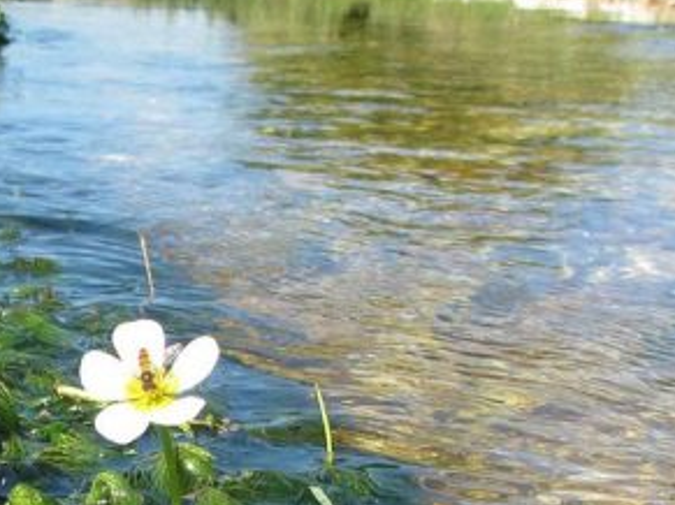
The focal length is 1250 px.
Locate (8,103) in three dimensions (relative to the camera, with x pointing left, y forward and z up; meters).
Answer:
(2.03, 7.54, 0.92)

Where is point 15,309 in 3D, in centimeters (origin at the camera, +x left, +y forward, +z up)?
(85, 323, -15)

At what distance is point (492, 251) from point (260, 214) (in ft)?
3.25

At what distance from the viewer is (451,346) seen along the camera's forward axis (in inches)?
132

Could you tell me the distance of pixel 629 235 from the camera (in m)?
4.60

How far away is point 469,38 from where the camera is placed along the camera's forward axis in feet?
40.9

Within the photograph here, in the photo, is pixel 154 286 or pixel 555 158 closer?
pixel 154 286

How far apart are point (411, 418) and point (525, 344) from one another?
0.64 m

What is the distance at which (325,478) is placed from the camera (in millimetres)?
2408

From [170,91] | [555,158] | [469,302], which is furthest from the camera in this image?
[170,91]

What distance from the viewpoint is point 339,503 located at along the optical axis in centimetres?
232

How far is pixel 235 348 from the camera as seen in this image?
3261mm

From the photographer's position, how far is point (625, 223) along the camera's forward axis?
15.7 feet

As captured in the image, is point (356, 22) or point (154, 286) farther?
point (356, 22)

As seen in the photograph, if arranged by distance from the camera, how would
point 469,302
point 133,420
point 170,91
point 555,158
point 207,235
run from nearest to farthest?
point 133,420, point 469,302, point 207,235, point 555,158, point 170,91

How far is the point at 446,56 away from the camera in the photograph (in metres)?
10.8

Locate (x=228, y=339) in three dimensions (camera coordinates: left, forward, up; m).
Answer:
(0.29, 3.33, -0.23)

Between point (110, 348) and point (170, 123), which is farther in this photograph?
point (170, 123)

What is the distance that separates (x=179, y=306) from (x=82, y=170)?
85.9 inches

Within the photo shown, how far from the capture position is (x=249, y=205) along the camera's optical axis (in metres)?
5.01

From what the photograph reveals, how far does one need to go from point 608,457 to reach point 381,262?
1.59 meters

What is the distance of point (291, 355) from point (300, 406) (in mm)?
379

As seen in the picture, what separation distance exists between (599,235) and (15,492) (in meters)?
3.00
